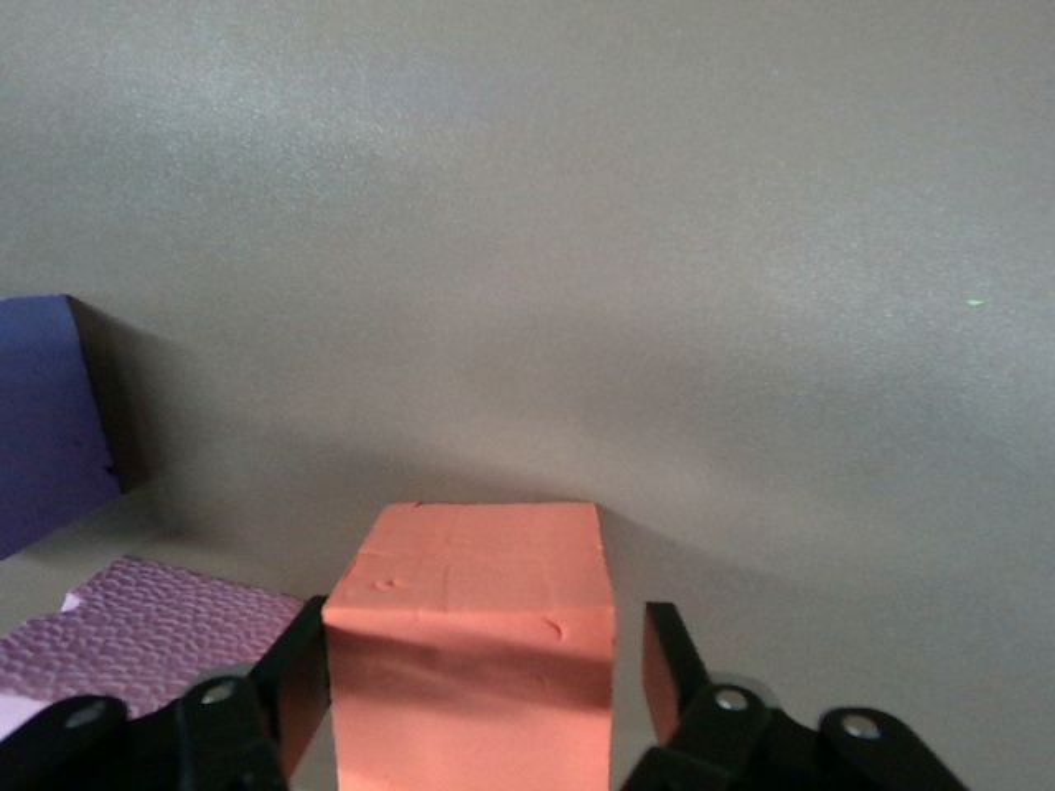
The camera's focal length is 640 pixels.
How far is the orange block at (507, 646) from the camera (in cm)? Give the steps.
Physical size ≈ 6.0 cm
Edges: (328, 646), (612, 646)
Apparent size = 612 - 328 = 284 px
Distance from the camera = focal length × physical size / apparent size = 640 × 6.0 / 284 = 13.5 cm
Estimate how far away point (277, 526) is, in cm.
19.4
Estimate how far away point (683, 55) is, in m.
0.160
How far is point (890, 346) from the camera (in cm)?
17.4
